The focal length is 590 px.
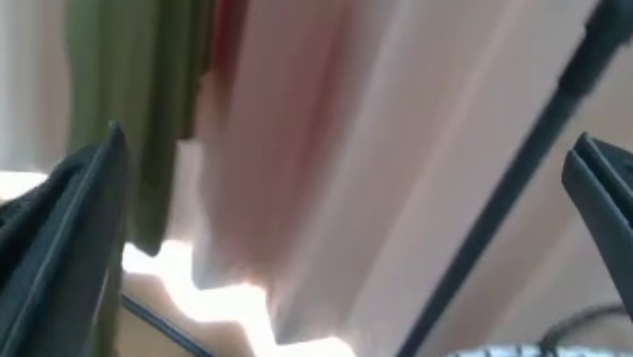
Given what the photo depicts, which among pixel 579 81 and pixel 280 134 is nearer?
pixel 579 81

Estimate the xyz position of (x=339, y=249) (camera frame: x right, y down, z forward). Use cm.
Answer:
(3.7, 11.4, 95.2)

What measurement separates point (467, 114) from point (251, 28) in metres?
0.293

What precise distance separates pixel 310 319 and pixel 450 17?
590 millimetres

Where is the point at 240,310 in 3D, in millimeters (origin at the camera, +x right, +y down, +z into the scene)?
(-131, 228, 1030)

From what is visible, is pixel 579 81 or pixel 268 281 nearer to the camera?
pixel 579 81

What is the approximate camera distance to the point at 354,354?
40.23 inches

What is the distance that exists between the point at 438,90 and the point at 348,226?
0.277 m

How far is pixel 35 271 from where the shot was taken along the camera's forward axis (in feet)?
0.343

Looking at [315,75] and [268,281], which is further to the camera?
[268,281]

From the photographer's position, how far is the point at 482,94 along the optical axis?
71.3 cm

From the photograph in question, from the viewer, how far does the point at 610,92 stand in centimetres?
65.8

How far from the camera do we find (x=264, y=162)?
2.944 ft

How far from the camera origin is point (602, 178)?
0.138 m

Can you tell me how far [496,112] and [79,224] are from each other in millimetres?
660

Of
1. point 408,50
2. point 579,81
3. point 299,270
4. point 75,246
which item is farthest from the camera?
point 299,270

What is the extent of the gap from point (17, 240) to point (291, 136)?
2.451 ft

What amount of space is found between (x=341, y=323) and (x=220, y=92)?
18.54 inches

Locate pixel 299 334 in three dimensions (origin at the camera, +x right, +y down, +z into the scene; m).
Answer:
(-0.029, 0.266, 1.019)

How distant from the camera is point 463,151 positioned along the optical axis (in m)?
0.766

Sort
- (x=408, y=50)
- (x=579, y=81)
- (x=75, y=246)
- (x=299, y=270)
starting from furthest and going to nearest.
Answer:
(x=299, y=270)
(x=408, y=50)
(x=579, y=81)
(x=75, y=246)

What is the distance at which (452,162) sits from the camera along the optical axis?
2.561 ft

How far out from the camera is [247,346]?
3.225 ft
